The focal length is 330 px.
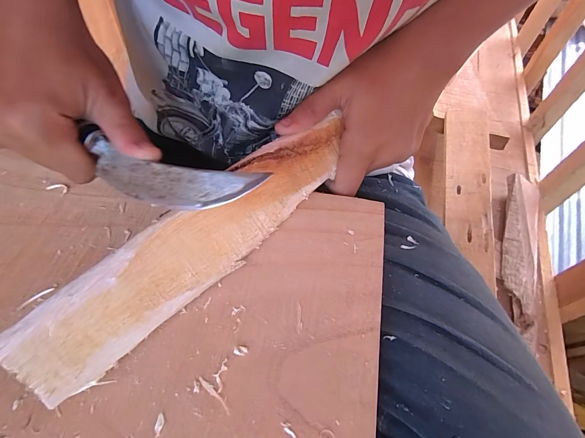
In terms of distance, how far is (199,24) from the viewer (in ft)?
0.787

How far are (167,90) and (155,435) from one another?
0.266 metres

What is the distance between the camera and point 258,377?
0.572ft

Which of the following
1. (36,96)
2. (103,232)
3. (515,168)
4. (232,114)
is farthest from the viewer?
(515,168)

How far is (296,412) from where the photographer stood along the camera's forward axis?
0.165 metres

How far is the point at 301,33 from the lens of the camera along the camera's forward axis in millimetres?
213

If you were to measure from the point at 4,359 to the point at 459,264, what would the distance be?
0.279 metres

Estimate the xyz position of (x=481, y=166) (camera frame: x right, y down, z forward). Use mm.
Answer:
(274, -77, 471)

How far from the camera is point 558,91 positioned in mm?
639

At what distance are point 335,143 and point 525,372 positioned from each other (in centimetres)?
18.4

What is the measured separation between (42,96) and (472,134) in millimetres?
528

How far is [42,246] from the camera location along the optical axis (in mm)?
220

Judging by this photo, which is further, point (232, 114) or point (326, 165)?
point (232, 114)

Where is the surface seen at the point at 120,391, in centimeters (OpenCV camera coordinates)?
(-8.9, 8.9, 17.1)

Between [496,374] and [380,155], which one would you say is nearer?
[496,374]

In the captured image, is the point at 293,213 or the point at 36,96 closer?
the point at 36,96

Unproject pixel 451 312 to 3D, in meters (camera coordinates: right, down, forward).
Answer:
(0.101, 0.060, 0.211)

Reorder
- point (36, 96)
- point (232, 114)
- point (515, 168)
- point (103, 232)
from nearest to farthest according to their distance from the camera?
point (36, 96) → point (103, 232) → point (232, 114) → point (515, 168)

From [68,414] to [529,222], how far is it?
2.002ft

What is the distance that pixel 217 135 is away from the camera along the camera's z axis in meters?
0.291

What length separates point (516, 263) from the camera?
47.0 centimetres

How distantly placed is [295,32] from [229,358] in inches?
8.11

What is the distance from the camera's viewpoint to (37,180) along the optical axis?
9.92 inches
